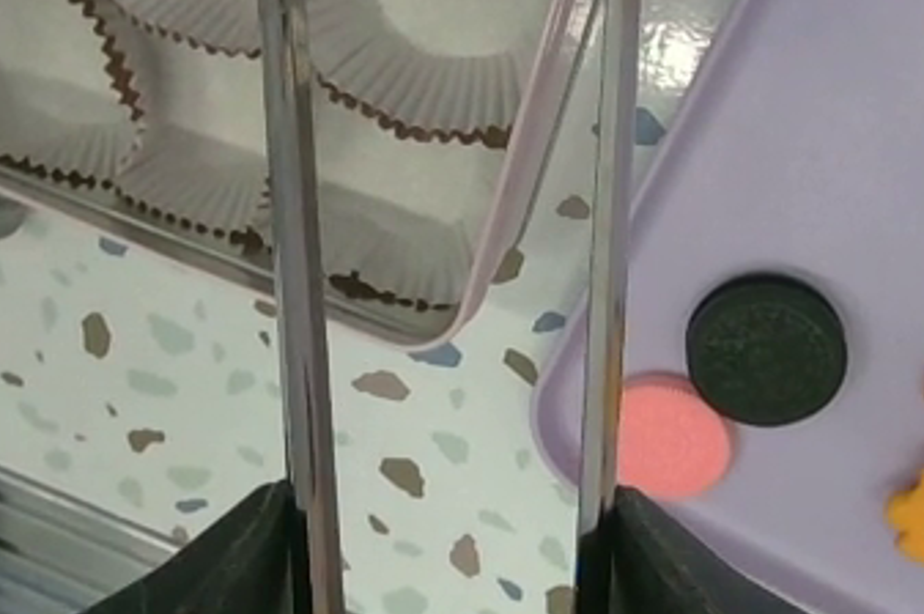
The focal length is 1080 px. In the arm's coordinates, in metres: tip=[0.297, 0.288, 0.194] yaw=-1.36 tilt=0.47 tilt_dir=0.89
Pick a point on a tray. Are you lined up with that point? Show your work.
Tray: at (851, 64)
Spot straight below the gripper: (655, 136)
Error right in the image ≈ 0.048 m
Error up in the image ≈ 0.025 m
Image right, in the arm's axes = (cos(yaw), sin(yaw)) = (cos(-1.36), sin(-1.36)) = (0.209, -0.978)
Image up, in the arm's axes = (-sin(yaw), cos(yaw)) = (0.978, 0.209)
Move = error right · image right + error up · image up = 0.048 · (0.209, -0.978) + 0.025 · (0.978, 0.209) = (0.034, -0.042) m
Goal = tip + move = (0.297, 0.288) + (0.034, -0.042) = (0.331, 0.246) m
Distance to move = √(0.034² + (-0.042)²) = 0.054 m
Lined up (within 0.02 m)? 0.054 ≥ 0.02, so no
